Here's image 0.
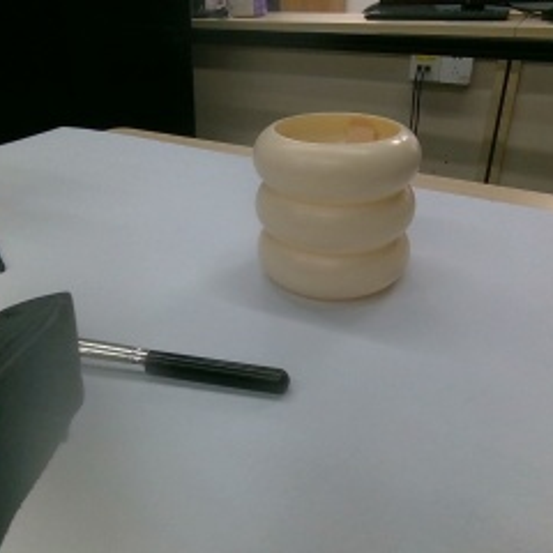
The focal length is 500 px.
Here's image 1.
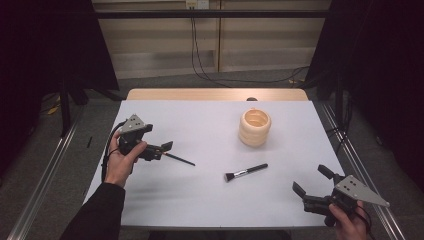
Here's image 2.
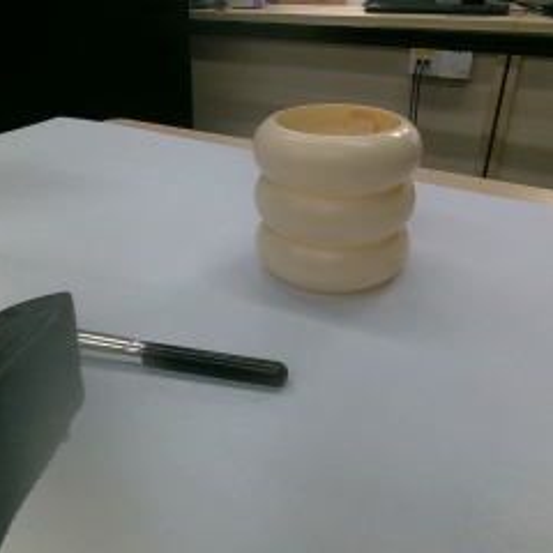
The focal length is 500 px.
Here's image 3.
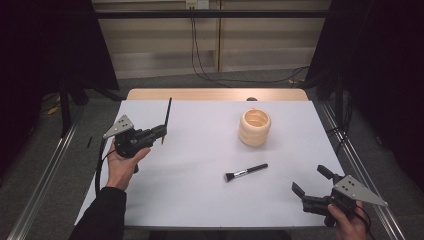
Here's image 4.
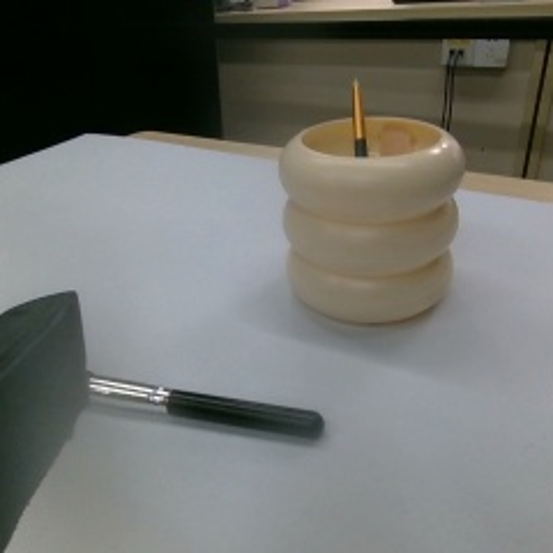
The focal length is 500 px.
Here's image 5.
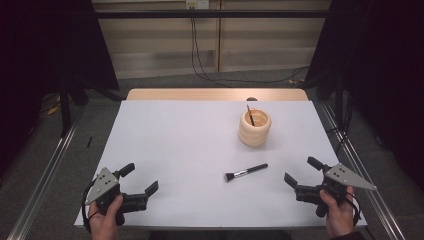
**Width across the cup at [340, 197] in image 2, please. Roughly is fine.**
about 95mm

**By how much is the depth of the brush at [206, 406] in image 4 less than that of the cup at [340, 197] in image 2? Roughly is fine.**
47mm

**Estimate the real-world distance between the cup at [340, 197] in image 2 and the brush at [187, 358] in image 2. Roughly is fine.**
about 121mm

